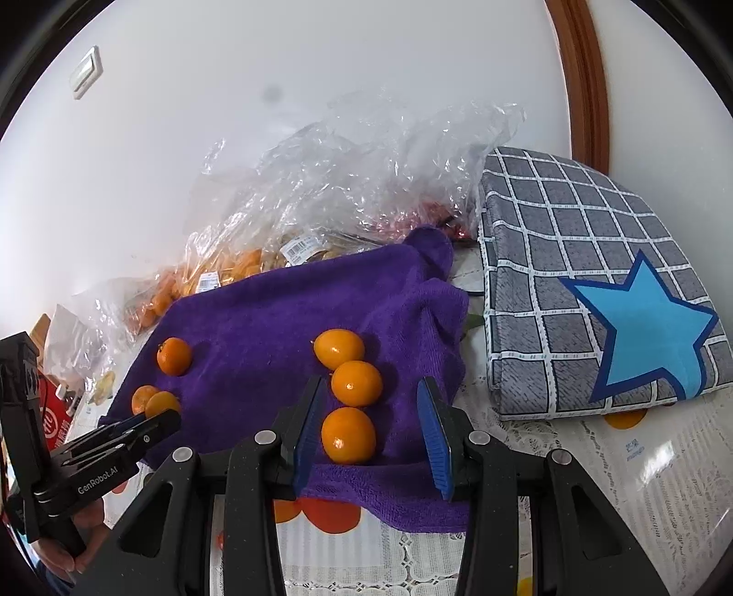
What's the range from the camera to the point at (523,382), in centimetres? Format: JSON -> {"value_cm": 14.4}
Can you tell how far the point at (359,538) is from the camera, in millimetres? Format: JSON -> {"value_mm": 120}
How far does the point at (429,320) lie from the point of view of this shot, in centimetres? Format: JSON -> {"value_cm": 18.3}
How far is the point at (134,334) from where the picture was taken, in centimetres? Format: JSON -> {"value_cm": 33.1}
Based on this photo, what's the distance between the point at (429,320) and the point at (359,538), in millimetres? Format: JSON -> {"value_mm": 143}
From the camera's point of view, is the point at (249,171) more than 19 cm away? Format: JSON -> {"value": true}
